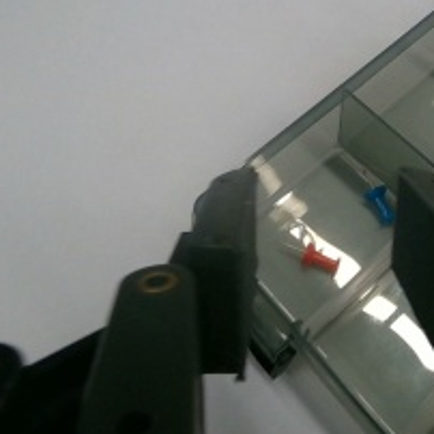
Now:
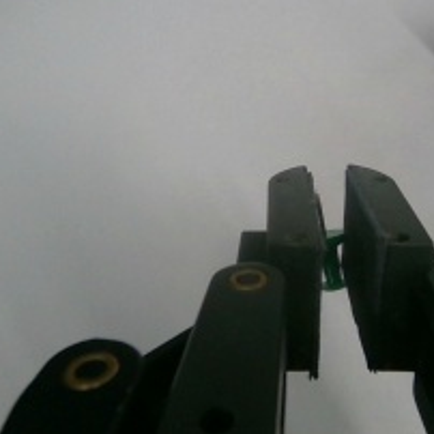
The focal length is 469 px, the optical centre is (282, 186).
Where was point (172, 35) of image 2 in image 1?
out of view
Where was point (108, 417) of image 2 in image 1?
on the gripper
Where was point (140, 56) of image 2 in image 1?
out of view
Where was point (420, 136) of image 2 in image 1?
hidden
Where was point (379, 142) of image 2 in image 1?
hidden
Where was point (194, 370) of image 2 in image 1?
on the gripper
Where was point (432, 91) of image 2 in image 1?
hidden
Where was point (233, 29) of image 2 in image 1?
out of view
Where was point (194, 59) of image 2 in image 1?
out of view
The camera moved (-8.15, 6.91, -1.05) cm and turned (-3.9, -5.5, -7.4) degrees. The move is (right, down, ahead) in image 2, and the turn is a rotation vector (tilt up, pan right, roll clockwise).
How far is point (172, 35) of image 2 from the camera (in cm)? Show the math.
In image 1: out of view, so can't triangulate
Depth ≈ 20.6 cm
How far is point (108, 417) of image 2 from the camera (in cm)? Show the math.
In image 1: it moves with the camera, so can't triangulate
Depth ≈ 5.0 cm
